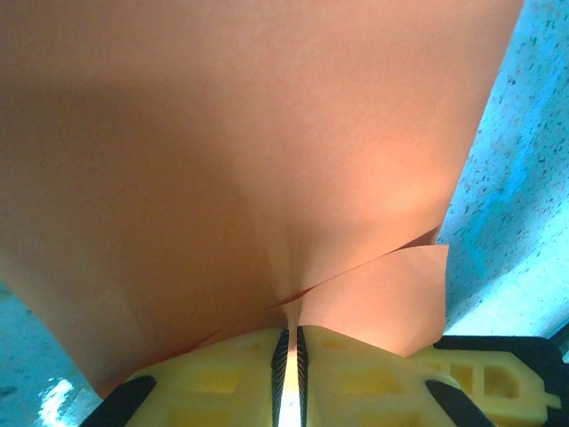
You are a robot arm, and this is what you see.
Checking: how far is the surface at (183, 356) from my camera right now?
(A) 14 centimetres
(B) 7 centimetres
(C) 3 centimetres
(B) 7 centimetres

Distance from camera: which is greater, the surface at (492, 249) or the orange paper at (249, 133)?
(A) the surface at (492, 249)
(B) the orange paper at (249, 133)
(A) the surface at (492, 249)

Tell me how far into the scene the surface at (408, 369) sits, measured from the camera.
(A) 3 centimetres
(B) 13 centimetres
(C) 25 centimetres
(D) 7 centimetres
(D) 7 centimetres

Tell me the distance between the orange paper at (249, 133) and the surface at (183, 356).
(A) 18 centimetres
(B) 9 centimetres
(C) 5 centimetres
(C) 5 centimetres

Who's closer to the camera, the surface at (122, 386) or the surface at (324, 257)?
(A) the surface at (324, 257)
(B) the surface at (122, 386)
(B) the surface at (122, 386)

